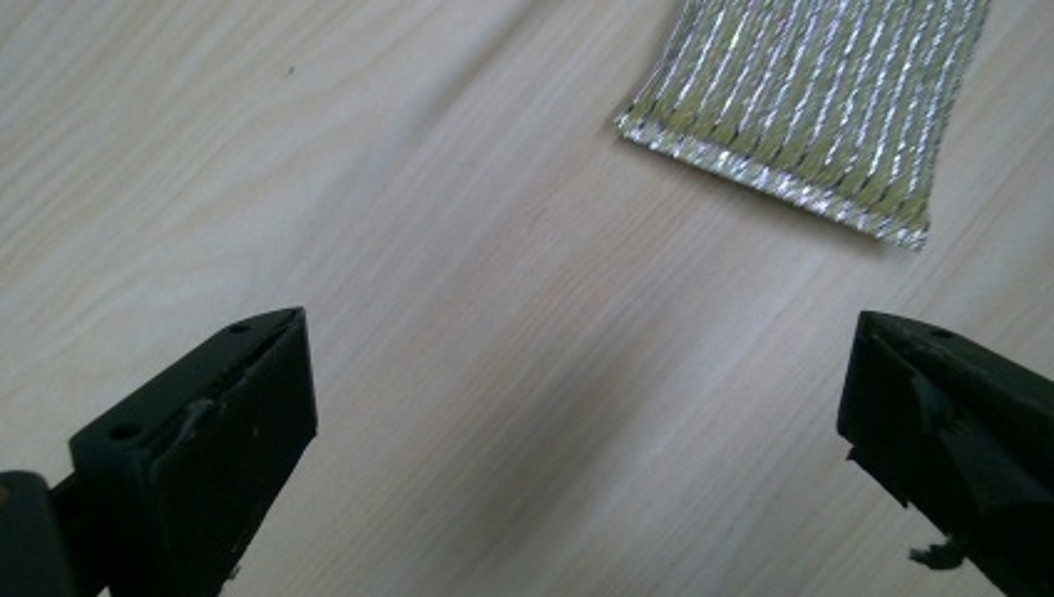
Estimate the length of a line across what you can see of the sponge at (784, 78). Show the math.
True size ≈ 9.0 cm
Opposite edges: (668, 47), (946, 123)
Size in the image = √((946 − 668)² + (123 − 47)²) = 288 px
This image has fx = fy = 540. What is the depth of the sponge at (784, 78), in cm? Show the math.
Depth = focal length × true size / size in the image = 540 × 9.0 / 288 = 16.9 cm
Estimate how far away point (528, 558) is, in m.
0.151
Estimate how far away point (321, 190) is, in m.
0.163
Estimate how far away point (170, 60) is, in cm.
16.8
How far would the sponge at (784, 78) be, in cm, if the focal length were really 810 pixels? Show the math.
Depth = focal length × true size / size in the image = 810 × 9.0 / 288 = 25.3 cm
